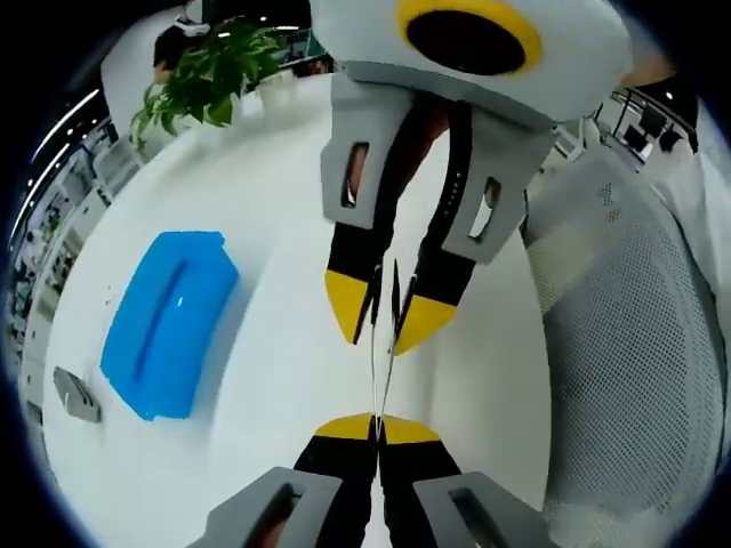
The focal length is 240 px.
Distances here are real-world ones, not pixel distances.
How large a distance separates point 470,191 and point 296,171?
0.306 m

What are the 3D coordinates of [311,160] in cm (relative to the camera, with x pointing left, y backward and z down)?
(10.3, -31.5, -20.8)

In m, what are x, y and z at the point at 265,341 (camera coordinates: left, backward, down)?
(0.092, -0.178, 0.037)

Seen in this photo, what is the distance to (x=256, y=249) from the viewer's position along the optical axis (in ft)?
0.741

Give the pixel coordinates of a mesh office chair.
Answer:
(640, 344)

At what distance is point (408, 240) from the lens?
230 millimetres

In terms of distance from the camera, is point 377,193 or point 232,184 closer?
point 377,193

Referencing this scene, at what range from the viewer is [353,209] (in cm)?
8.7

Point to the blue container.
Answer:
(166,321)

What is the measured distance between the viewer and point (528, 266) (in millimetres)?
217

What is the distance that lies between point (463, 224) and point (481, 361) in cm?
12.7

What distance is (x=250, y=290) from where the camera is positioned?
0.201 m

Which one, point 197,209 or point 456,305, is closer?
point 456,305

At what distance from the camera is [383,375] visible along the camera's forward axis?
6.56 inches

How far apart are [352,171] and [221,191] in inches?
13.17

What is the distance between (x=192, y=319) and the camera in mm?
150

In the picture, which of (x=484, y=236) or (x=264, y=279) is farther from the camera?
(x=264, y=279)

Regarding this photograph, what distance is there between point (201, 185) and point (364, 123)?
1.359 ft

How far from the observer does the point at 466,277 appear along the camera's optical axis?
94mm
